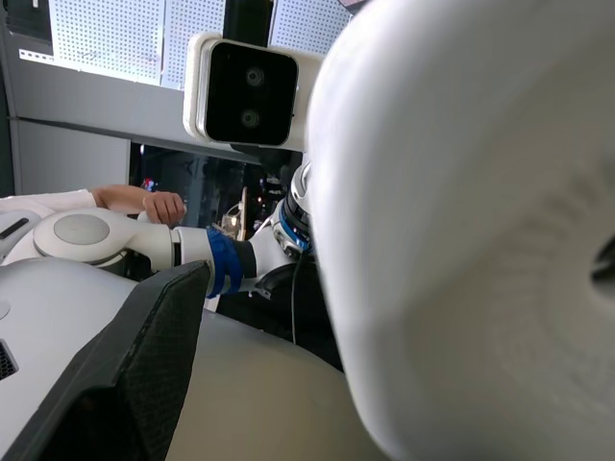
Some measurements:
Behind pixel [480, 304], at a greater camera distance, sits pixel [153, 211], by 74 centimetres.
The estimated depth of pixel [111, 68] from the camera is 124 centimetres.
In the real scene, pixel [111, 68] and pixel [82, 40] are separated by 11 centimetres, point to point.
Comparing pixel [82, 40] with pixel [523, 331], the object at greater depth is pixel [82, 40].
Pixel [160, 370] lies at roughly 7 centimetres from the camera.
